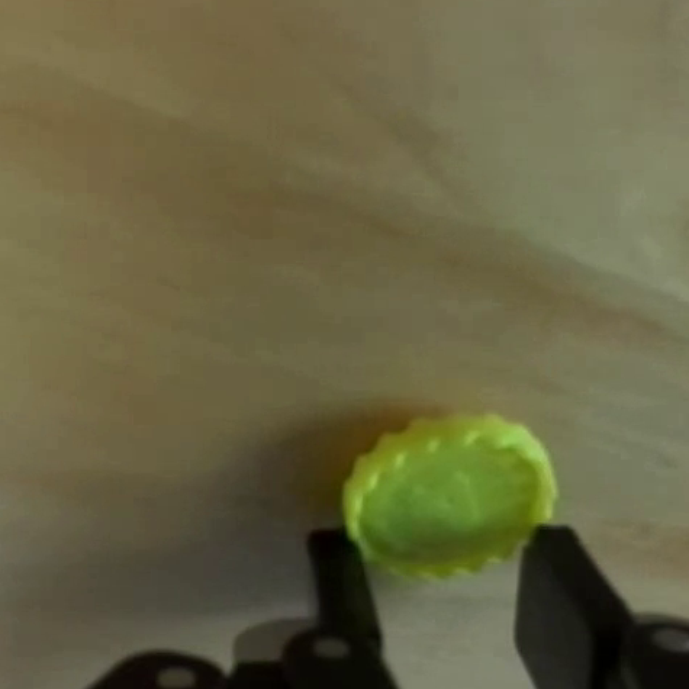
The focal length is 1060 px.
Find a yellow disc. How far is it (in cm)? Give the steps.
Position in the image: (450, 501)
Edges: (343, 514), (554, 476)
Size in pixels = sqrt((554 - 343)^2 + (514 - 476)^2) = 214 px
Physical size ≈ 3.3 cm
Depth = focal length * physical size / size in pixels = 1060 * 3.3 / 214 = 16.3 cm
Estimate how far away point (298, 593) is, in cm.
18.0
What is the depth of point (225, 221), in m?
0.135
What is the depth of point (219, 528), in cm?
16.8
